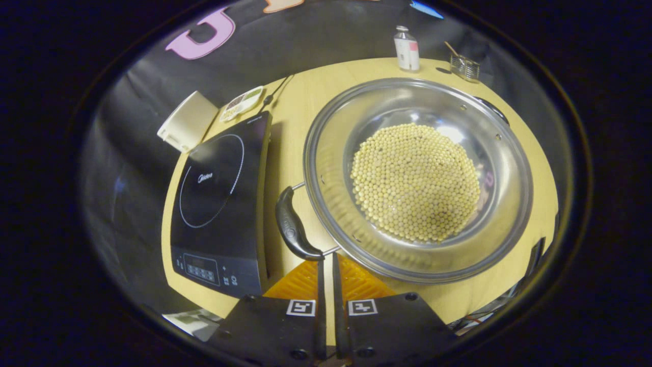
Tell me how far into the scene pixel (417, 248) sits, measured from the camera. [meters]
roughly 0.151 m
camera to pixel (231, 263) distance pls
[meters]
roughly 0.156 m
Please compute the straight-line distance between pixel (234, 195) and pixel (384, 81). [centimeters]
roughly 28.8 cm
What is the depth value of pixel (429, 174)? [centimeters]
roughly 18.3 cm
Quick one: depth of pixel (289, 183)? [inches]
roughly 9.6 in
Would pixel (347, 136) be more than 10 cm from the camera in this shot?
yep
